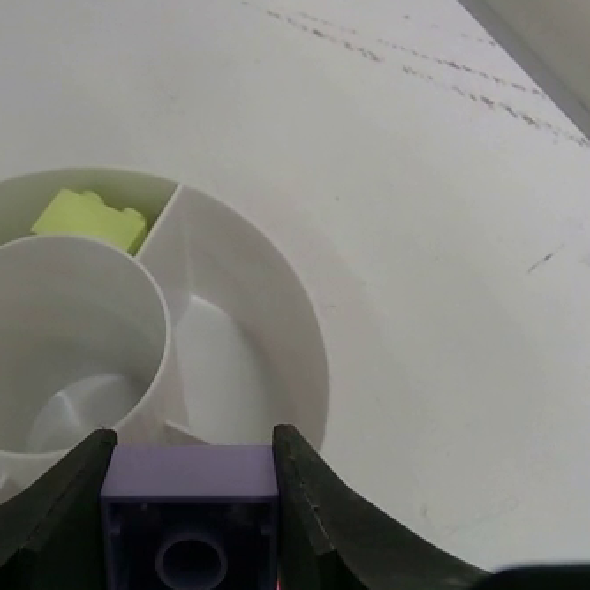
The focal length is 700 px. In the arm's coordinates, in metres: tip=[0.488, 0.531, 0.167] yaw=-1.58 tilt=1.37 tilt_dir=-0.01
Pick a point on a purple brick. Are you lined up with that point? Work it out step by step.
Purple brick: pixel (191, 514)
Spot straight below the gripper: (198, 567)
Offset right in the image ≈ 0.000 m
Offset up in the image ≈ -0.021 m (measured in the arm's xy plane; from this camera angle, the point appears above the landing spot)
Image right, in the arm's axes = (cos(yaw), sin(yaw)) = (cos(-1.58), sin(-1.58)) = (-0.009, -1.000)
Image up, in the arm's axes = (-sin(yaw), cos(yaw)) = (1.000, -0.009)
Move = offset right · image right + offset up · image up = 0.000 · (-0.009, -1.000) + (-0.021) · (1.000, -0.009) = (-0.021, 0.000) m
Target = tip + move = (0.488, 0.531) + (-0.021, 0.000) = (0.467, 0.531) m
Length of the move = √((-0.021)² + 0.000²) = 0.021 m
Lined up (within 0.02 m)? 0.021 ≥ 0.02, so no
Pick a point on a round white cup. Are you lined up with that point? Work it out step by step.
Round white cup: pixel (46, 347)
Spot straight below the gripper: (198, 567)
Offset right in the image ≈ -0.049 m
Offset up in the image ≈ 0.056 m
Image right, in the arm's axes = (cos(yaw), sin(yaw)) = (cos(-1.58), sin(-1.58)) = (-0.009, -1.000)
Image up, in the arm's axes = (-sin(yaw), cos(yaw)) = (1.000, -0.009)
Move = offset right · image right + offset up · image up = -0.049 · (-0.009, -1.000) + 0.056 · (1.000, -0.009) = (0.056, 0.048) m
Target = tip + move = (0.488, 0.531) + (0.056, 0.048) = (0.544, 0.579) m
Length of the move = √(0.056² + 0.048²) = 0.074 m
Lined up (within 0.02 m)? 0.074 ≥ 0.02, so no
